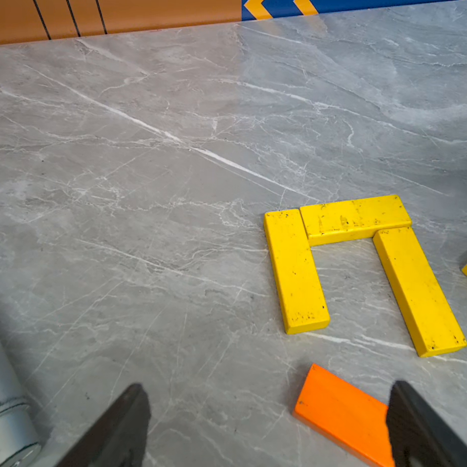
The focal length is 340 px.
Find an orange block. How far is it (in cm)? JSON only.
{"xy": [344, 417], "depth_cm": 19.6}
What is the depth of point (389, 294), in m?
0.259
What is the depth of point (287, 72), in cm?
43.2
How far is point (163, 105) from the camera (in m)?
0.373
